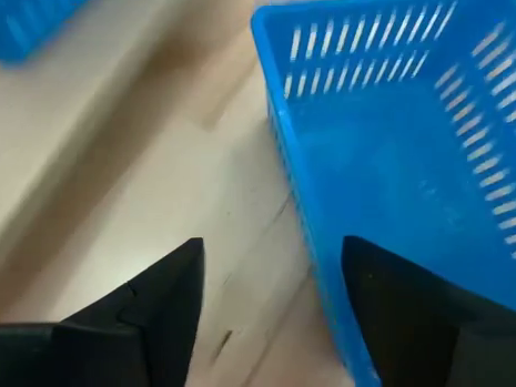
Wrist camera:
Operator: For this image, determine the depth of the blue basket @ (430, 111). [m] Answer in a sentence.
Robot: Measured from the camera, the blue basket @ (430, 111) is 0.185 m away.
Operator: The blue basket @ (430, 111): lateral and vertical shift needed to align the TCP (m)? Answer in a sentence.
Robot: For a straight-on approach to the blue basket @ (430, 111), shift the end effector 0.088 m to the right and 0.031 m up.
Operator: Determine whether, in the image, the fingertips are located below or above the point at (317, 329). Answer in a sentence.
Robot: The fingertips appear above the point at (317, 329) in the image.
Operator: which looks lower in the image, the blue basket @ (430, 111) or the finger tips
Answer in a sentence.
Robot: The finger tips are lower in the image.
